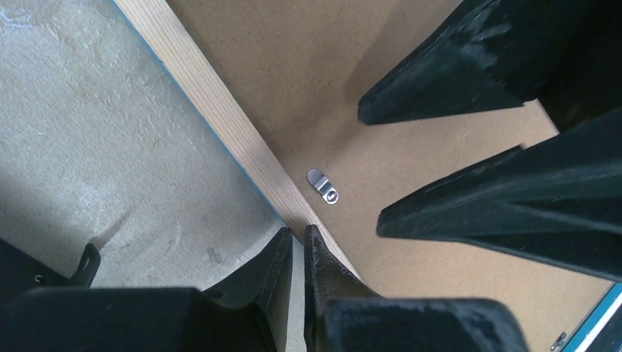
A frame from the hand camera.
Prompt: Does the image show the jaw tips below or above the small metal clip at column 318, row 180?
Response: below

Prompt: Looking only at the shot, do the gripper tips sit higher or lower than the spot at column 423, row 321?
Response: higher

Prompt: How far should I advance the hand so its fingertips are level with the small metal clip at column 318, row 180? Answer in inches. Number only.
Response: 1.0

